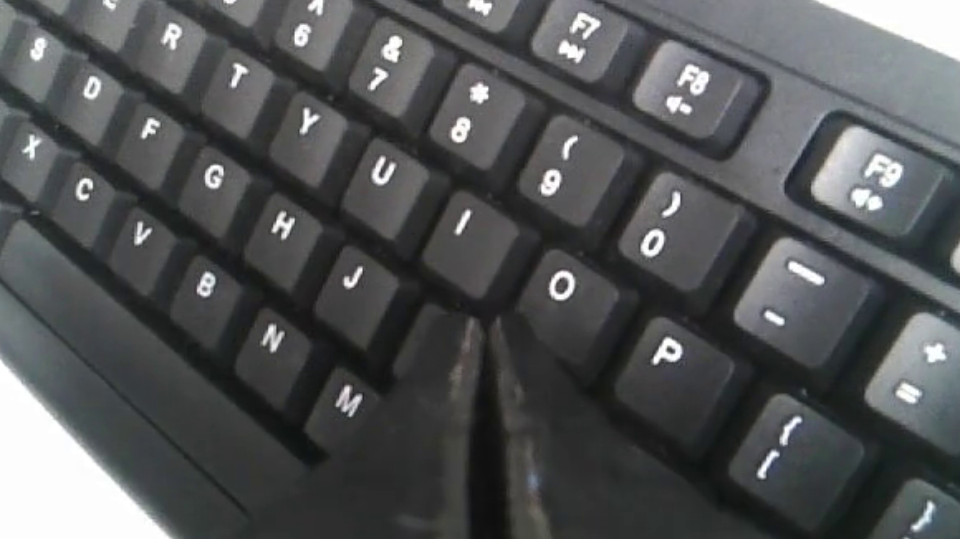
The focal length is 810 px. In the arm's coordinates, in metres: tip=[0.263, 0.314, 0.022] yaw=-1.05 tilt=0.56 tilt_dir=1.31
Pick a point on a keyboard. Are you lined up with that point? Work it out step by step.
Keyboard: pixel (297, 96)
Where the gripper would land: (514, 399)
Offset right in the picture ≈ -0.045 m
Offset up in the picture ≈ 0.051 m
Picture right, in the arm's axes = (cos(yaw), sin(yaw)) = (cos(-1.05), sin(-1.05)) = (0.498, -0.867)
Picture up, in the arm's axes = (-sin(yaw), cos(yaw)) = (0.867, 0.498)
Move = offset right * picture right + offset up * picture up = -0.045 * (0.498, -0.867) + 0.051 * (0.867, 0.498) = (0.022, 0.064) m
Target = tip + move = (0.263, 0.314) + (0.022, 0.064) = (0.285, 0.378) m
Length of the move = sqrt(0.022^2 + 0.064^2) = 0.068 m
Lined up (within 0.02 m)? 0.068 >= 0.02, so no
